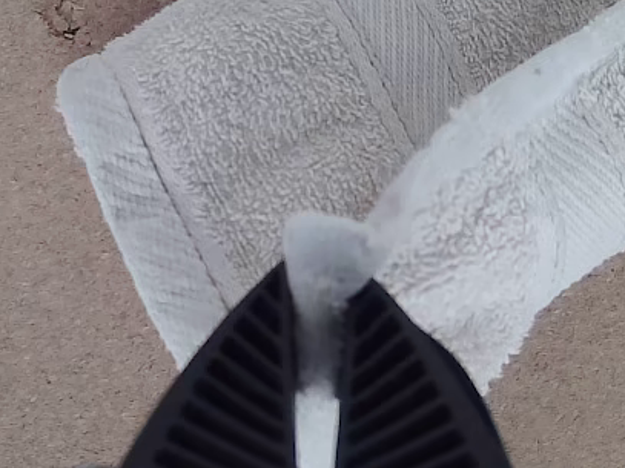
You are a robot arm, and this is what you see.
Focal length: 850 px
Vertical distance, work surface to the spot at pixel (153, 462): 0.14 m
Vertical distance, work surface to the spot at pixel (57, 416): 0.00 m
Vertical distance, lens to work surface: 0.23 m
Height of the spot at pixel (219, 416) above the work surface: 0.13 m
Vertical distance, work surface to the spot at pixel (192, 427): 0.14 m
